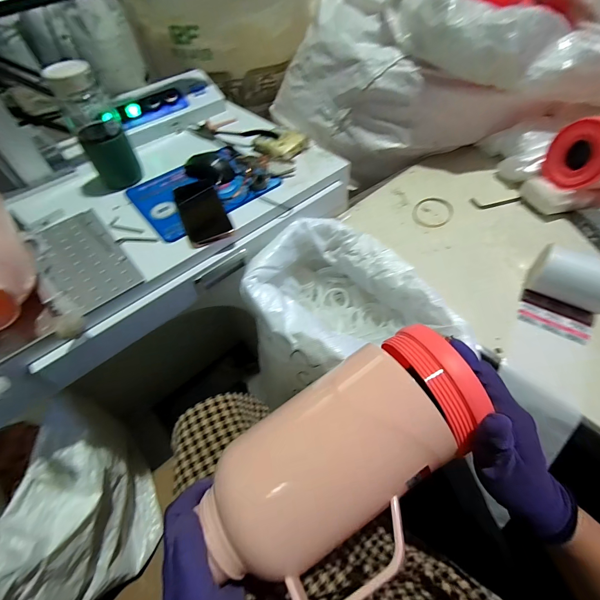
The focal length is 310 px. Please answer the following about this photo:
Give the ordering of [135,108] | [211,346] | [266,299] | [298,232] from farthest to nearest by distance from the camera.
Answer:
[211,346], [135,108], [298,232], [266,299]

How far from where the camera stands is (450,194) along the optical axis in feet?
2.369

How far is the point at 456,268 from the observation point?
0.619 meters

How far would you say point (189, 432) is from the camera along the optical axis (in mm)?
417

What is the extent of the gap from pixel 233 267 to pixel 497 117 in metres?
0.709

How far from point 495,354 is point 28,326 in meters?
0.702

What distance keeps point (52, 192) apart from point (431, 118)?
0.844 meters

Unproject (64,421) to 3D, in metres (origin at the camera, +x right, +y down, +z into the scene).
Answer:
(-0.438, 0.226, 0.585)

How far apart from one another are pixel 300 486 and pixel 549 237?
0.696 metres

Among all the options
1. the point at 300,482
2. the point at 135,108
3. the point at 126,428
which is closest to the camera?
the point at 300,482

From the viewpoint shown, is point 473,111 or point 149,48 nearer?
point 473,111

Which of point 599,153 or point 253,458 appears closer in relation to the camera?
point 253,458

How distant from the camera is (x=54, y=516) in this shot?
54.1 cm

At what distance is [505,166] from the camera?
2.377ft

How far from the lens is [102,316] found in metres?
0.457

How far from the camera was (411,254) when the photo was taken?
65.2 centimetres

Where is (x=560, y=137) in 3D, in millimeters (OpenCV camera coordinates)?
(532, -331, 641)

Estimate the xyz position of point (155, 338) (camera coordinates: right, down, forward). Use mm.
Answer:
(-414, 110, 902)

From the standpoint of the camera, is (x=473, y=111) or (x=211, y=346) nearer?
(x=473, y=111)

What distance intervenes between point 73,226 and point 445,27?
805 mm

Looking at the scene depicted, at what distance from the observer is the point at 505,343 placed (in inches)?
19.96

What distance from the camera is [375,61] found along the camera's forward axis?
71.5 cm

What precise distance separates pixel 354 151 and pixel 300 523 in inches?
32.21
